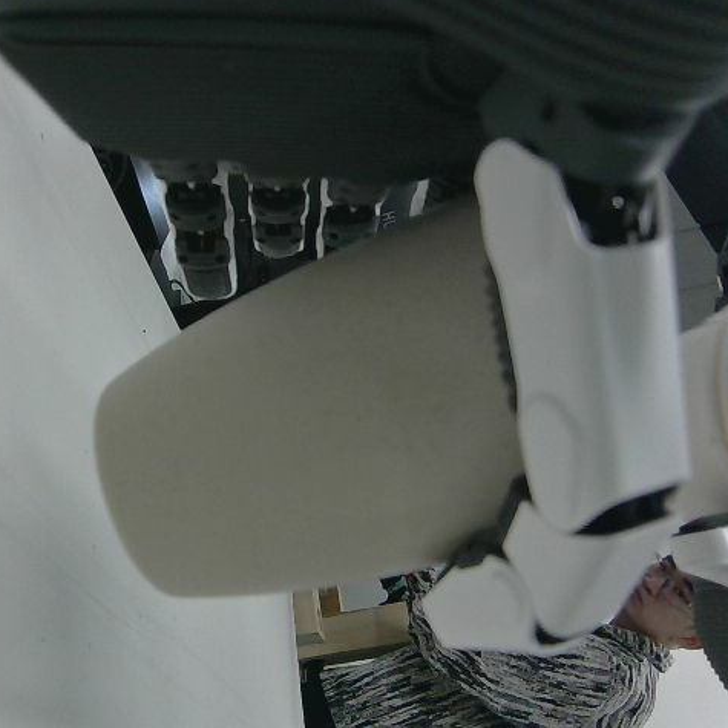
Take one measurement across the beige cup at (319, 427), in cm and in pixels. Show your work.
True span ≈ 5.4 cm
Opposite edges: (263, 286), (379, 577)
Span in pixels = √((379 - 263)² + (577 - 286)²) = 313 px
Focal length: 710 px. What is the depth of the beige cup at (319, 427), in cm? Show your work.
Depth = focal length · true span / span in pixels = 710 · 5.4 / 313 = 12.2 cm
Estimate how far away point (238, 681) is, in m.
0.817
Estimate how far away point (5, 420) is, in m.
0.403
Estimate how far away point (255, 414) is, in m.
0.118
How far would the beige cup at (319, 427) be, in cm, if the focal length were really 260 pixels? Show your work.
Depth = focal length · true span / span in pixels = 260 · 5.4 / 313 = 4.5 cm
